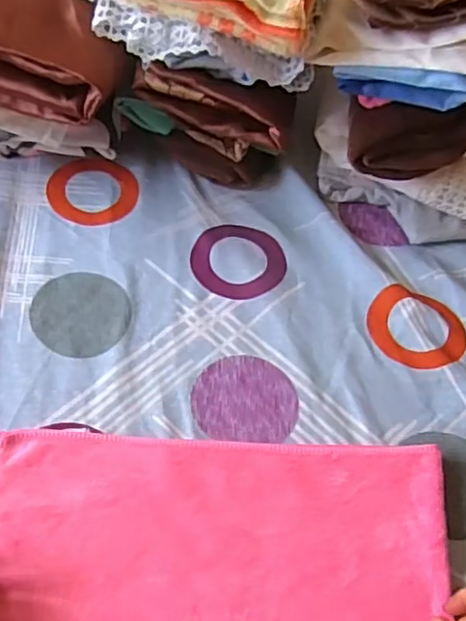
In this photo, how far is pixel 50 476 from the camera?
0.501 m

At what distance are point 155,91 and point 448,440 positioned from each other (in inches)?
15.88

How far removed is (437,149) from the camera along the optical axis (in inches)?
22.77

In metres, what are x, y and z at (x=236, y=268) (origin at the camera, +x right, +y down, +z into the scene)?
(0.004, -0.040, 0.623)

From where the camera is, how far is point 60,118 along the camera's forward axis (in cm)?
57.3

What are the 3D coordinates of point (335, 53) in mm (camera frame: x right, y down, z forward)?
(86, -214, 542)

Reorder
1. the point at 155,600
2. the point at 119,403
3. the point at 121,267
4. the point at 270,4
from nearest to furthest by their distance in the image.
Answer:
the point at 155,600
the point at 270,4
the point at 119,403
the point at 121,267

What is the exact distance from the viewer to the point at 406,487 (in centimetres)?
50.4

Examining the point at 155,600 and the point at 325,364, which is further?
the point at 325,364

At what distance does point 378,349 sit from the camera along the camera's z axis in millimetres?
587

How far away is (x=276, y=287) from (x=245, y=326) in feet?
0.169

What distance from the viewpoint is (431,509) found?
49.2cm

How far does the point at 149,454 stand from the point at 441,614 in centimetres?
26.2

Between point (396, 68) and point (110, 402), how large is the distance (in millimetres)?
373

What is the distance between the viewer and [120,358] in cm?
57.3

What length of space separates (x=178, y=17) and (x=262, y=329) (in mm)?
272

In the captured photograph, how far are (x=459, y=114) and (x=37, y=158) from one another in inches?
16.89

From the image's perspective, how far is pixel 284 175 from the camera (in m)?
0.672

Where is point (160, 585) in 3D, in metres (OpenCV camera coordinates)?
(-0.055, 0.210, 0.455)

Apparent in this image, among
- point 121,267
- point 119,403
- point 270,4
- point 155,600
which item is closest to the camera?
point 155,600

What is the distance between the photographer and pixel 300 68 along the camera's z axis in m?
0.547

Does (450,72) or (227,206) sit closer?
(450,72)
